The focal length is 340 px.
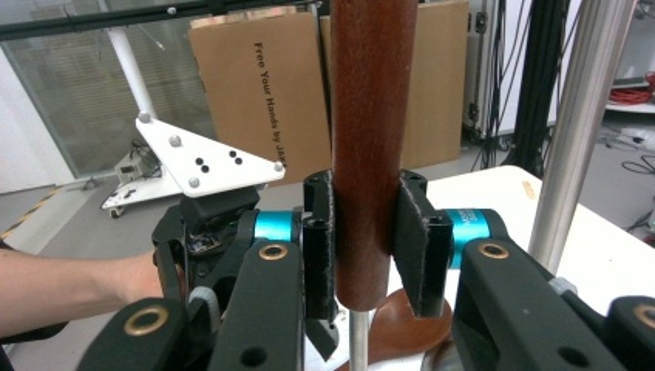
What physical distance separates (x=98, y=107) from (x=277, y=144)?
1.459m

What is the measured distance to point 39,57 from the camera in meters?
2.193

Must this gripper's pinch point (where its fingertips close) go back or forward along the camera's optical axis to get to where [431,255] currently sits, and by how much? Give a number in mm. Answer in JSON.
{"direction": "back", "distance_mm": 35}

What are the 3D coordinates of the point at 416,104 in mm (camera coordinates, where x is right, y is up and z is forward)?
(496, 449, 1880)

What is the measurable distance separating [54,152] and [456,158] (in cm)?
284.8

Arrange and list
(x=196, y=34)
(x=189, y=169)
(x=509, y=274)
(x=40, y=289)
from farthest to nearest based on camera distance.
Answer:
1. (x=196, y=34)
2. (x=40, y=289)
3. (x=189, y=169)
4. (x=509, y=274)

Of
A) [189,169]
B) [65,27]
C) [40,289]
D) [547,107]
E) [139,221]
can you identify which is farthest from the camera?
[139,221]

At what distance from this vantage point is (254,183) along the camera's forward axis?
213 millimetres

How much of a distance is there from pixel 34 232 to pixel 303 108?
5.703ft

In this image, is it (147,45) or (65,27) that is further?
(147,45)

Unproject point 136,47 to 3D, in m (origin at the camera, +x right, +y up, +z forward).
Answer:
(-1.314, 0.945, 2.292)

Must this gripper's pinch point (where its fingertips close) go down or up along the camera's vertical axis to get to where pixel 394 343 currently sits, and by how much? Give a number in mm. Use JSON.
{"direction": "down", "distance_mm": 151}

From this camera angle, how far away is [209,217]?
0.695ft

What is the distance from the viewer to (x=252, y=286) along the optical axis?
5.9 centimetres

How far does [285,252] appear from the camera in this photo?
6.9 centimetres

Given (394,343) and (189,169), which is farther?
(394,343)

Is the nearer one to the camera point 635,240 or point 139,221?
point 635,240

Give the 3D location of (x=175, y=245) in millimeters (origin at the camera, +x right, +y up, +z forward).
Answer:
(-96, -38, 211)

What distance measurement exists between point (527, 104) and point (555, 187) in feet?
4.143

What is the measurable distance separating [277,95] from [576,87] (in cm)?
174.8

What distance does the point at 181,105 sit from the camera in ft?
8.256

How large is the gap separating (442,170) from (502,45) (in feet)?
3.083

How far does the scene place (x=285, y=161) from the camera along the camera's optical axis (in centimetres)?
198.1

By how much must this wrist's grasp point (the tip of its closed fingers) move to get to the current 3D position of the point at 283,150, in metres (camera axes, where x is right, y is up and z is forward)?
(-0.266, 0.202, 1.839)

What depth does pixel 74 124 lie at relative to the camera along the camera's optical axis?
240.5 cm

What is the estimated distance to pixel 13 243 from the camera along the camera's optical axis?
6.192 feet

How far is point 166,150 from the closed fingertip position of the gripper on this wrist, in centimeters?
13.3
